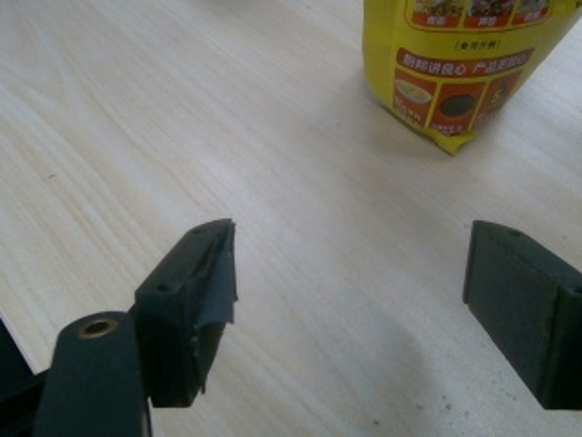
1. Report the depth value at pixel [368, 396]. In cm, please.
Maybe 12.2 cm.
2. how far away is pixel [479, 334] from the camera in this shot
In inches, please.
It's about 5.1 in away.
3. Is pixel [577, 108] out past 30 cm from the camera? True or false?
False
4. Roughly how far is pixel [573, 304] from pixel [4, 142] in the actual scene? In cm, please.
It comes to 21.2 cm.
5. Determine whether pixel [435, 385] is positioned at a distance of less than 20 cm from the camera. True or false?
True
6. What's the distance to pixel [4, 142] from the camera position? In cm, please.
Roughly 17.8 cm from the viewpoint.
